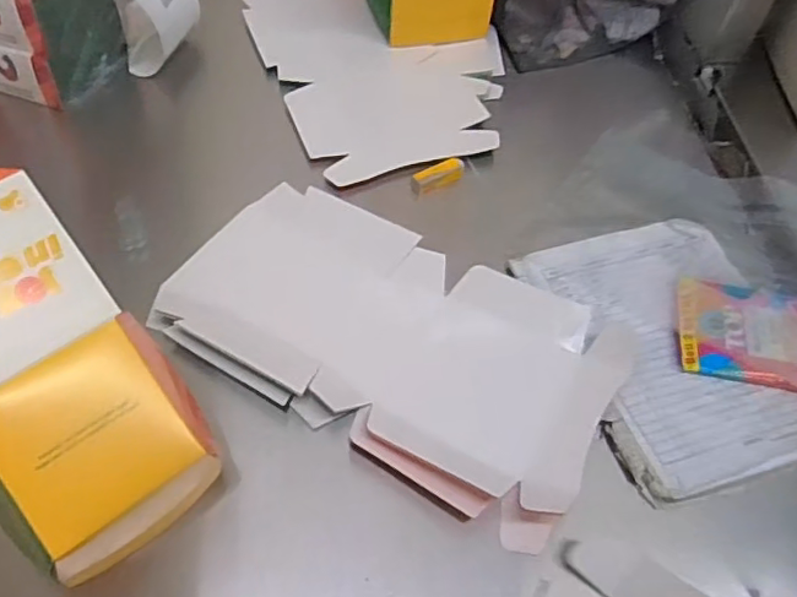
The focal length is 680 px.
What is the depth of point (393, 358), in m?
0.483
